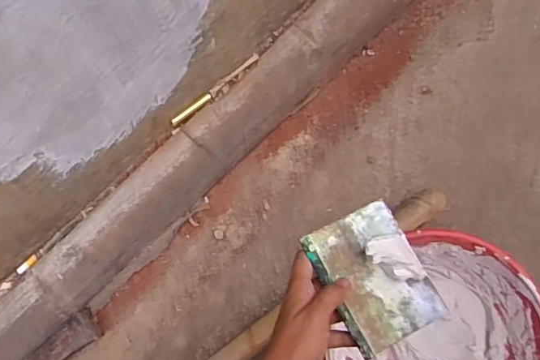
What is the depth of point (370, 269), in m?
0.450
